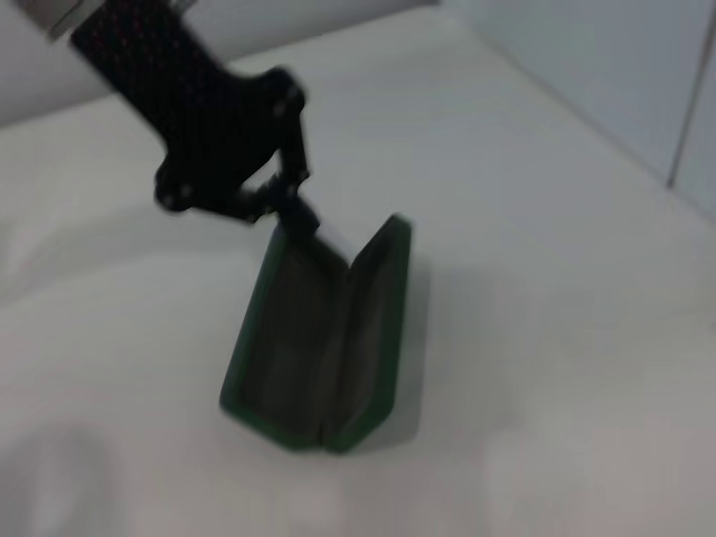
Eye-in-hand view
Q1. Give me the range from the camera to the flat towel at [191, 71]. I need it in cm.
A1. I can't spot any flat towel.

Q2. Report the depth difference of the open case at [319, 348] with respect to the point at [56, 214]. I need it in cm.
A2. Around -15.6 cm, I think.

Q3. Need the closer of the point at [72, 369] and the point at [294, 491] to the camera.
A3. Looks like the point at [294, 491].

